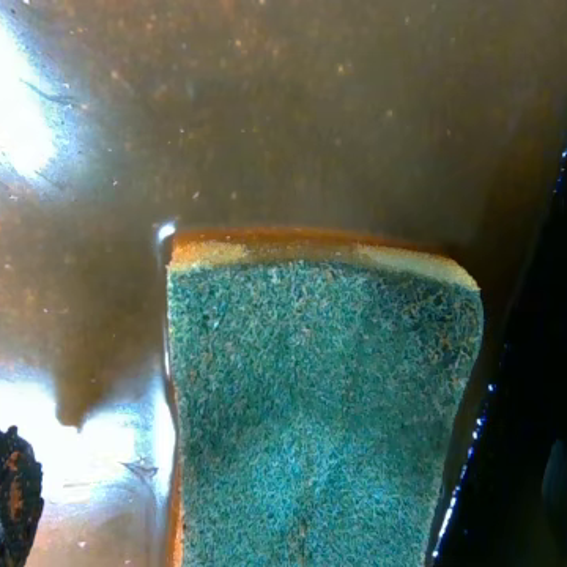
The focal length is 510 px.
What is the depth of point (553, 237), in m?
0.106
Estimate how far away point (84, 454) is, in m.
0.114
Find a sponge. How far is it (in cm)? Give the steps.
Position in the image: (328, 322)
Edge pixels: (175, 397), (460, 397)
Apparent size = 460 - 175 = 285 px
Actual size ≈ 5.6 cm
Distance from the camera = focal length × actual size / apparent size = 510 × 5.6 / 285 = 10.0 cm
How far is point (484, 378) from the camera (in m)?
0.117
